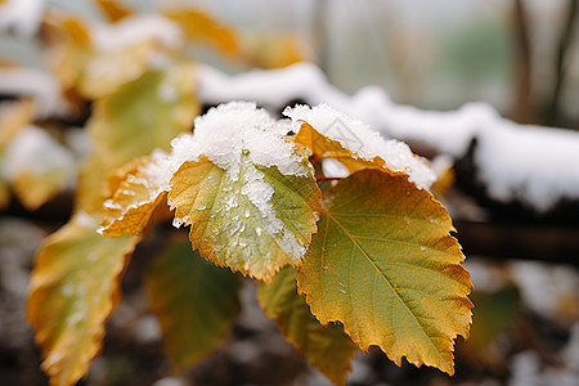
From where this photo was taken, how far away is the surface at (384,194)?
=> ~15.6 cm.
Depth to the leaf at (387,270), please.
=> ~14.3 cm.
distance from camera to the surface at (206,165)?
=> ~14.9 cm.
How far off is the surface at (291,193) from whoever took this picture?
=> ~13.9 cm.
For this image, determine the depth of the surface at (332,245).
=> ~14.7 cm.
